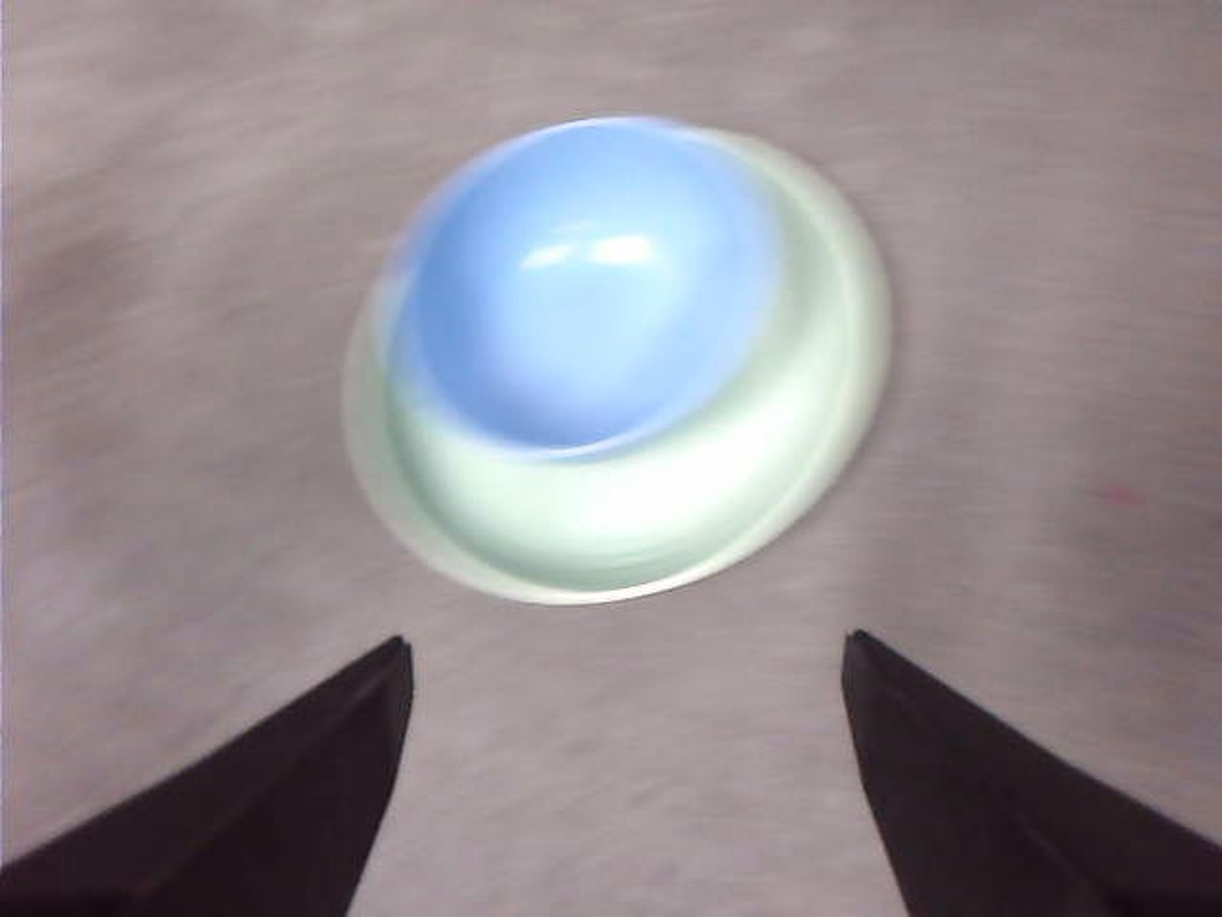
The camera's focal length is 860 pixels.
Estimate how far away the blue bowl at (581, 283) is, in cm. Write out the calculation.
Actual span: about 13.0 cm
Opposite edges: (585, 123), (585, 453)
Apparent span = 453 - 123 = 330 px
Depth = focal length * actual span / apparent span = 860 * 13.0 / 330 = 33.9 cm
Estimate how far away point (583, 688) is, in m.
0.31
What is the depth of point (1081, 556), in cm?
29.8
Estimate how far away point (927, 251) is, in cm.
35.0
